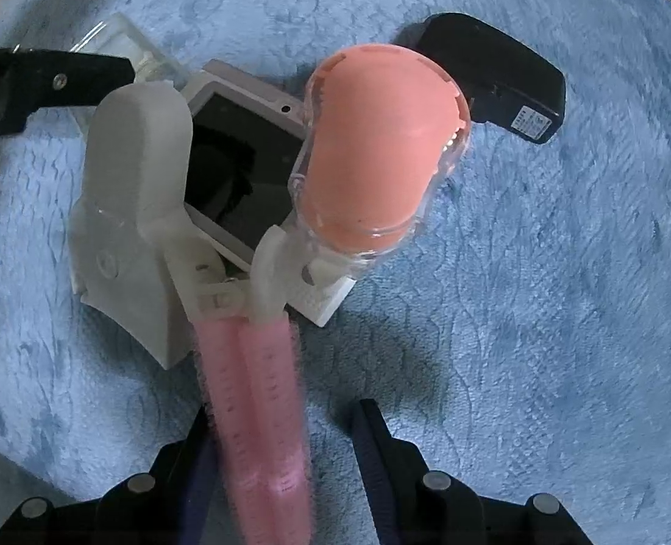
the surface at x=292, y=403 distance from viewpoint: 0.085 m
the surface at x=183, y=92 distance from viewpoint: 0.105 m
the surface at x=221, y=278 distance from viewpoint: 0.092 m
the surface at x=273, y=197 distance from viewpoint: 0.101 m
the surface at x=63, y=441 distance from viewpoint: 0.114 m
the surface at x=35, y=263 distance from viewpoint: 0.125 m
